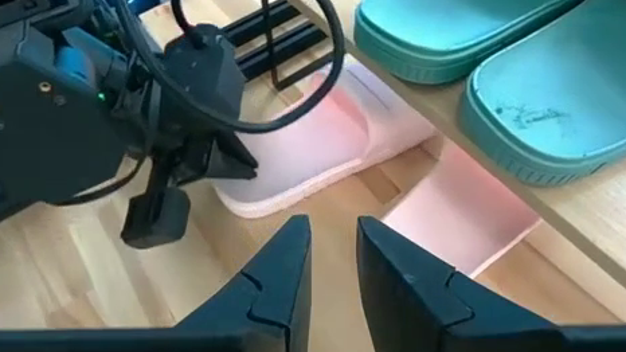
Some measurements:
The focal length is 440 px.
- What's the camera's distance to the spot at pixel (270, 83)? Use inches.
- ~18.8in
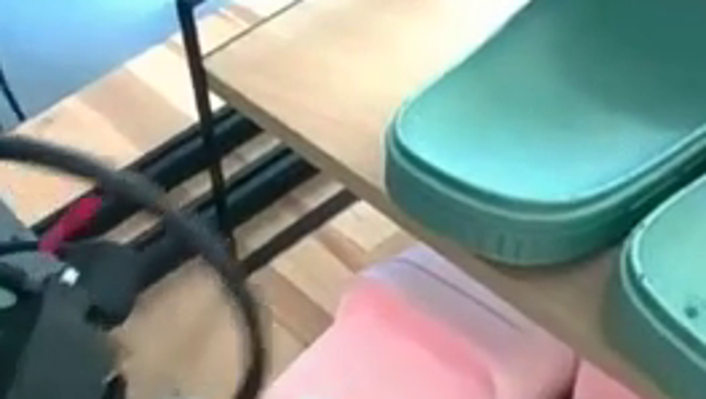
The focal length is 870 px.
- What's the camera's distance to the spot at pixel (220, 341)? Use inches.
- ~18.1in
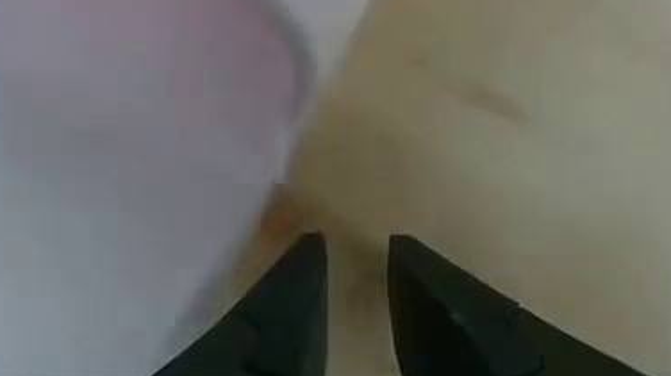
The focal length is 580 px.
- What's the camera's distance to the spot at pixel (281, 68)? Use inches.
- ~4.7in
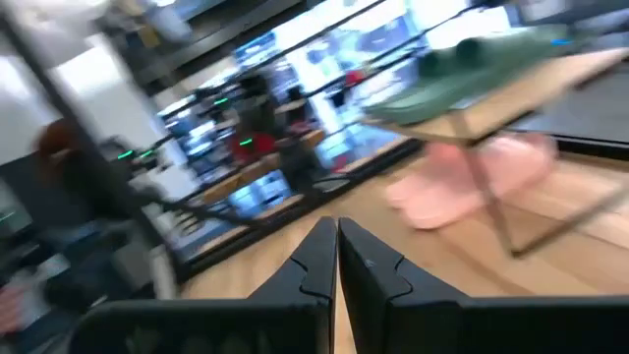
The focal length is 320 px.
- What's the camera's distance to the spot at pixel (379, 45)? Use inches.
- ~148.1in
